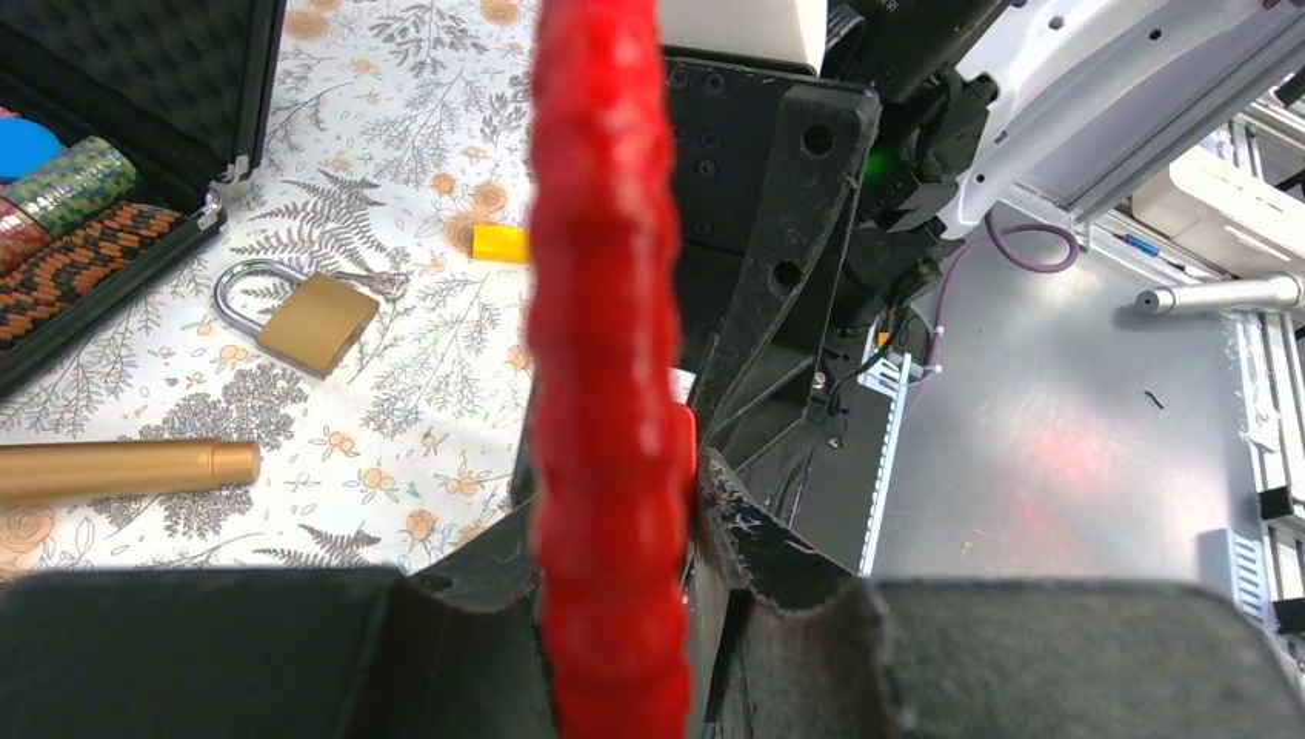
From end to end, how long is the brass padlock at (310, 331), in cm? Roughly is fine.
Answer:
Around 11 centimetres
